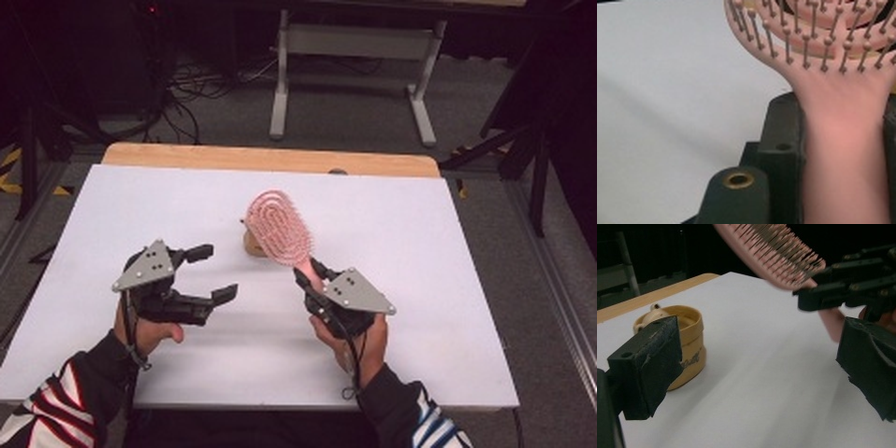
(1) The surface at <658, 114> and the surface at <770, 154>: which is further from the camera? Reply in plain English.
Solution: Comparing how far the surface at <658, 114> and the surface at <770, 154> are from the camera, the farther is the surface at <658, 114>.
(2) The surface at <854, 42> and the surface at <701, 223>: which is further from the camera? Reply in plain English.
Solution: Comparing how far the surface at <854, 42> and the surface at <701, 223> are from the camera, the farther is the surface at <854, 42>.
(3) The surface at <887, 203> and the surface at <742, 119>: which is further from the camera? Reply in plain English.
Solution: Comparing how far the surface at <887, 203> and the surface at <742, 119> are from the camera, the farther is the surface at <742, 119>.
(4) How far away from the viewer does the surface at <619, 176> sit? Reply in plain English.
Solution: The range from the camera to the surface at <619, 176> is 25.6 cm.
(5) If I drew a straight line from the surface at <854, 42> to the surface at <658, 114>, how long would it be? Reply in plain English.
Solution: The straight-line distance between the surface at <854, 42> and the surface at <658, 114> is 24.9 cm.
